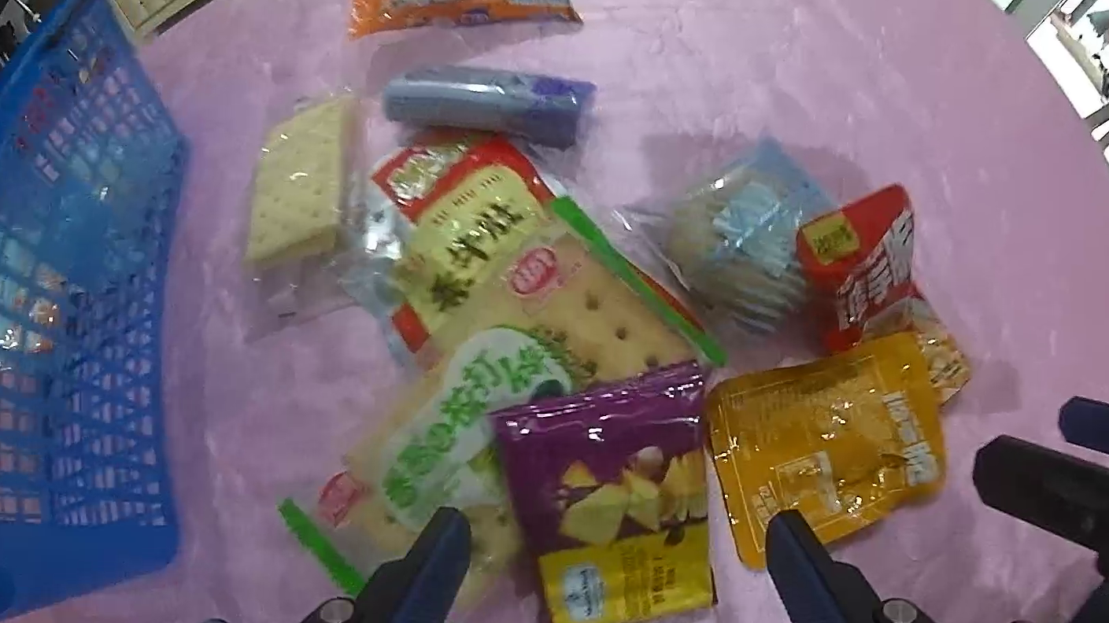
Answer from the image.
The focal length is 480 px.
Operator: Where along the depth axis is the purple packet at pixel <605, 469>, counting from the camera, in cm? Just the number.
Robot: 11
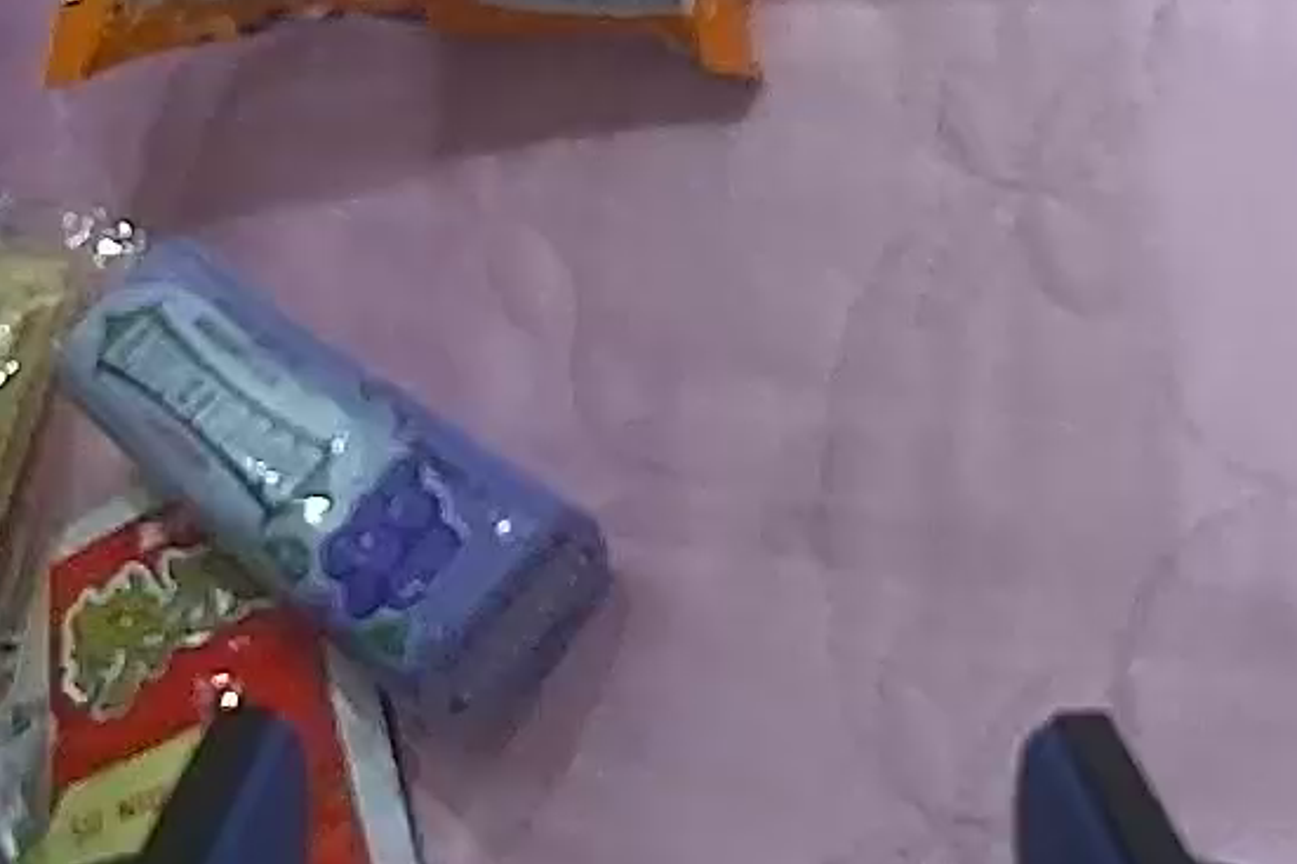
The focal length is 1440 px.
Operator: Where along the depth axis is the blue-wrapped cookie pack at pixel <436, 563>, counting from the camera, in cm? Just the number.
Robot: 15
